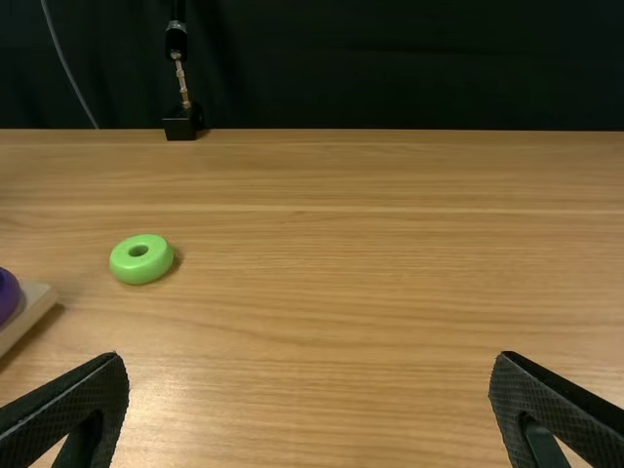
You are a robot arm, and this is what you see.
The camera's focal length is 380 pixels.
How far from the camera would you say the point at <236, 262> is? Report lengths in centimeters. 34.9 cm
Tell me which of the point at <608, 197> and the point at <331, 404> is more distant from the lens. the point at <608, 197>
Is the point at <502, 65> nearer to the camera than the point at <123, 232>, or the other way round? the point at <123, 232>
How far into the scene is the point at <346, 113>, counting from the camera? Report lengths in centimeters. 68.2 cm
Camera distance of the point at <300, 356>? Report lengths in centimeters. 26.7 cm
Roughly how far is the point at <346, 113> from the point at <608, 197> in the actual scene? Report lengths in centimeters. 41.4 cm
